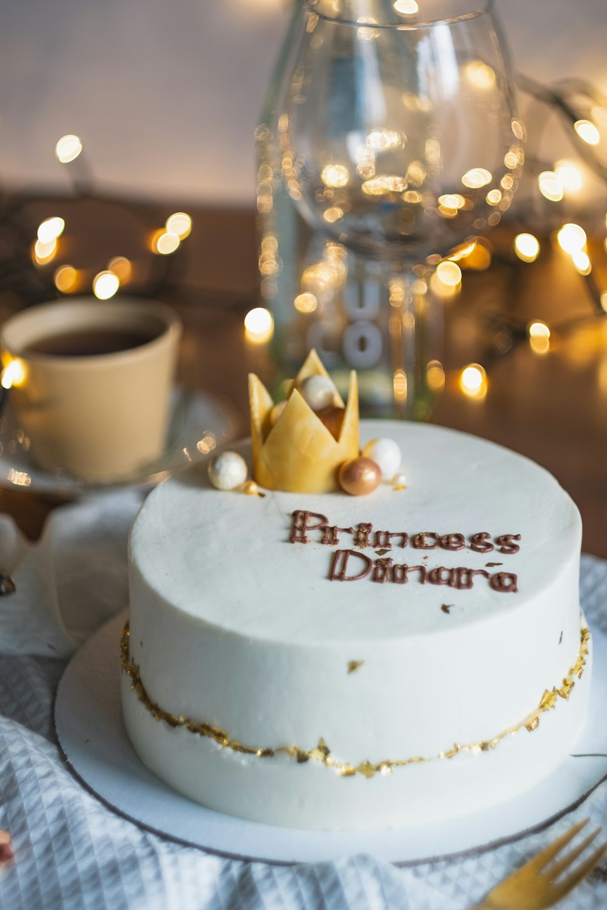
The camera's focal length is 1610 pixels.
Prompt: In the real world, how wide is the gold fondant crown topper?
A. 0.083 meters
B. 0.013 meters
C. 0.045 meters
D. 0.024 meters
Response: C. 0.045 meters

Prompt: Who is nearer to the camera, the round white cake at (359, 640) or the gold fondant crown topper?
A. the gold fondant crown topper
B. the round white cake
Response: B. the round white cake

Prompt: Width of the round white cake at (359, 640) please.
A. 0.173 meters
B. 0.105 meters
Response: A. 0.173 meters

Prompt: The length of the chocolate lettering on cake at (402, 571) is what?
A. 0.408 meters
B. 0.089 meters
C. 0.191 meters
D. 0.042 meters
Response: B. 0.089 meters

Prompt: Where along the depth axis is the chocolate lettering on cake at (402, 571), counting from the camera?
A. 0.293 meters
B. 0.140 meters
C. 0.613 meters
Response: C. 0.613 meters

